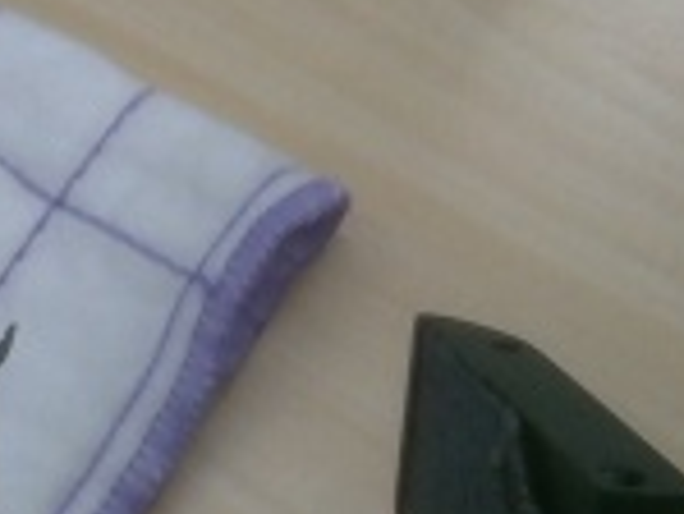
[request] What's the depth of the point at x=126, y=410 in this frame? Use a full sentence.
[reply] The depth of the point at x=126, y=410 is 17.9 cm.
[request] Give me the depth of the point at x=631, y=71. Use a full sentence.
[reply] The depth of the point at x=631, y=71 is 25.1 cm.
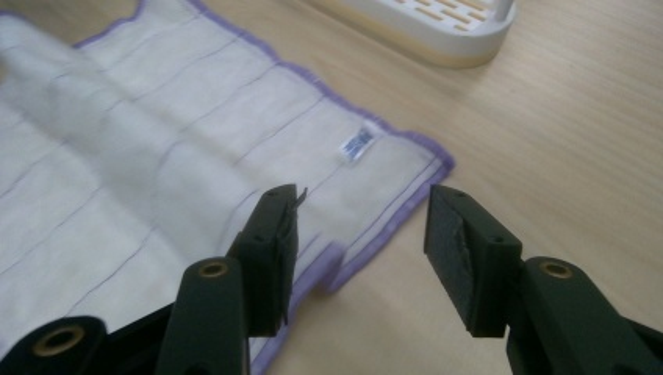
[request] What's the depth of the point at x=164, y=177 in this frame? Use a full sentence.
[reply] The depth of the point at x=164, y=177 is 19.2 cm.
[request] Give me the depth of the point at x=498, y=239. Use a full sentence.
[reply] The depth of the point at x=498, y=239 is 7.2 cm.
